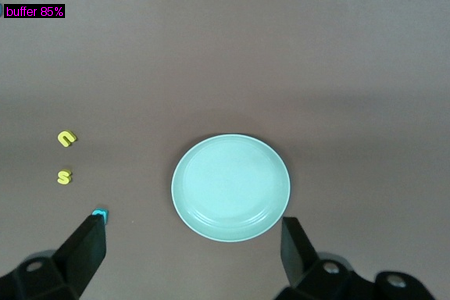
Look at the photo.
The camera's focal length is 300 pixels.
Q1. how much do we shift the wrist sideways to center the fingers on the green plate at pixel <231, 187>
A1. About 4.1 centimetres to the right, I think.

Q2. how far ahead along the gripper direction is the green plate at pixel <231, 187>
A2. Something like 35.1 centimetres.

